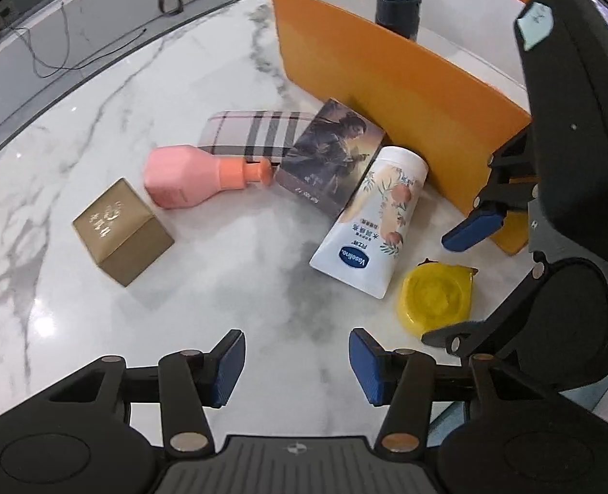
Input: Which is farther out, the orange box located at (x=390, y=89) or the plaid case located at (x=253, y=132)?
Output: the plaid case
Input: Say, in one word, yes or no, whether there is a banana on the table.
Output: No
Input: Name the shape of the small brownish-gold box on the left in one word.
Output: Cube
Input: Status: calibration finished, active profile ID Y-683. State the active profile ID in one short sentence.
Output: The active profile ID is Y-683.
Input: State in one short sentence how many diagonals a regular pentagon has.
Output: A regular pentagon has five diagonals.
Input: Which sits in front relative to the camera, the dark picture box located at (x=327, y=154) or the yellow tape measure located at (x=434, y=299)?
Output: the yellow tape measure
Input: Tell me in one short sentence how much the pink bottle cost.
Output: I can't tell what the pink bottle cost from a photo.
